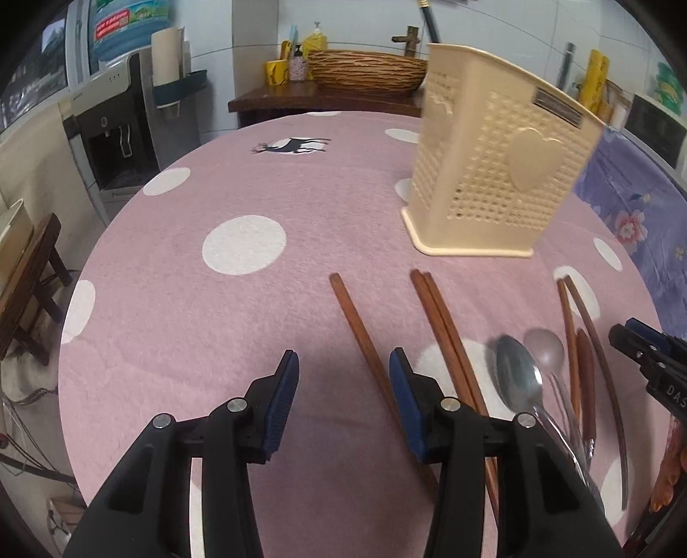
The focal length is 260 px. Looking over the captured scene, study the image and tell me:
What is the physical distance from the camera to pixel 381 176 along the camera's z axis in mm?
279

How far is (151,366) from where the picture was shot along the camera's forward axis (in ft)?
0.423

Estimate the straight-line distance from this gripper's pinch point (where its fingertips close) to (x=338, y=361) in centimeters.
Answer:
1.6

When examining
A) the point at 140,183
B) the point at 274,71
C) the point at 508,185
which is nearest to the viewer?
the point at 508,185

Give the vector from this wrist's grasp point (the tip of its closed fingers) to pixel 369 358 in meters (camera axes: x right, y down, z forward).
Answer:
(0.014, 0.005, 0.015)

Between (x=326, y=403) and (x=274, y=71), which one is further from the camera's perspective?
(x=274, y=71)

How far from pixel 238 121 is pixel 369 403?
912 mm

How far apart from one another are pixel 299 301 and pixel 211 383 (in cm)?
7.6

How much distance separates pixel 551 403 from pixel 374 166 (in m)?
0.300

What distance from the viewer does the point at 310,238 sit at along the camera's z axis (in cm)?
20.6

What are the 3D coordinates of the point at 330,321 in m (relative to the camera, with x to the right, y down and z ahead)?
(-0.008, 0.020, 0.161)

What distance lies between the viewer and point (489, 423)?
67mm

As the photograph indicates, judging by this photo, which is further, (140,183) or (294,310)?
(140,183)

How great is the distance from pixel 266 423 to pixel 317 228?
0.170m

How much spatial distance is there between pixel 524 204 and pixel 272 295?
0.202 m

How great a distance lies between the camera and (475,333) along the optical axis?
160 mm

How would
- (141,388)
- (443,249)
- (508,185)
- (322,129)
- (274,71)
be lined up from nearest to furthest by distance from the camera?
(141,388) < (508,185) < (443,249) < (322,129) < (274,71)

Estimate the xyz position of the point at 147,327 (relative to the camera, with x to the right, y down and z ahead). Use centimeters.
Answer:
(-13.7, 2.8, 14.5)

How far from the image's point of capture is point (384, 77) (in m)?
0.550

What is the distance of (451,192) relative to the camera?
0.159 meters

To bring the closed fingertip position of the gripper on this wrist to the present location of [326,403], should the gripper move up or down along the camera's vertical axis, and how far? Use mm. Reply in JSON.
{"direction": "down", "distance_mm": 26}

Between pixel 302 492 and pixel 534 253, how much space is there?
28.1 cm

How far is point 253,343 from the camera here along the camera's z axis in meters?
0.148

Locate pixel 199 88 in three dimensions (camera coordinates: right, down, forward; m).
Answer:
(-0.420, -0.582, 0.511)

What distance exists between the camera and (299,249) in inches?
7.77

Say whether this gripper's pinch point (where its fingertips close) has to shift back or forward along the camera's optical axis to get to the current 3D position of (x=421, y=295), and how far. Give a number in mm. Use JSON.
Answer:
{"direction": "forward", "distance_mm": 42}

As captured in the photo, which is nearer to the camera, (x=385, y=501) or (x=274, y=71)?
(x=385, y=501)
